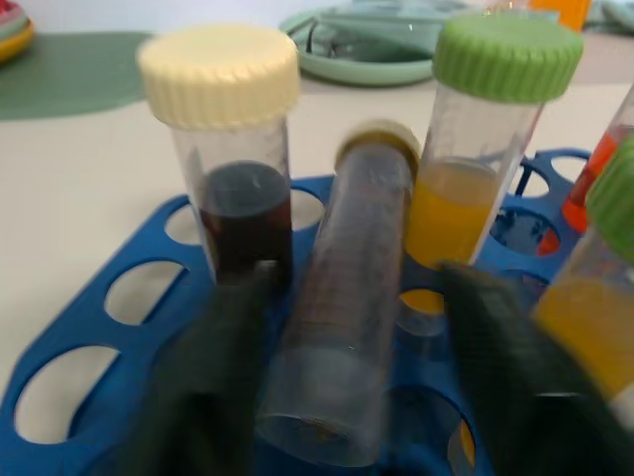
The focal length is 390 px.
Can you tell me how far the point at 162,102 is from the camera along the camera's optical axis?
0.078m

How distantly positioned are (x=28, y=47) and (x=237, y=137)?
1.544ft

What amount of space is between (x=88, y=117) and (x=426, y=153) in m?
0.290

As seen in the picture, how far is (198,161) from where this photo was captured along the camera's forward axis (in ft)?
0.292

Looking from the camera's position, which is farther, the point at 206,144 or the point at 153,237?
the point at 153,237

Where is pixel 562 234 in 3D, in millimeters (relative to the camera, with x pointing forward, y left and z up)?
(147, -93, 2)

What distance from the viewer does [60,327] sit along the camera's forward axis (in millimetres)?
116

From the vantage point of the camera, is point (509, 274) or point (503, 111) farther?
point (509, 274)

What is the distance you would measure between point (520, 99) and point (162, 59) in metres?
0.078

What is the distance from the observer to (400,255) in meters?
0.116

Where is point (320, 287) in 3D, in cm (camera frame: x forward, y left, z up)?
(10.4, -0.1, -1.3)

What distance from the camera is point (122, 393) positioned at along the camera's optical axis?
0.102 meters

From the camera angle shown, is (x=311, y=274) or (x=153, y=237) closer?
(x=311, y=274)

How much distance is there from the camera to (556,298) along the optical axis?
2.99 inches

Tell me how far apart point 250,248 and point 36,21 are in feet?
1.643

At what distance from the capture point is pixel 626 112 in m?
0.125

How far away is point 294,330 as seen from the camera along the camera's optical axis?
0.317 feet
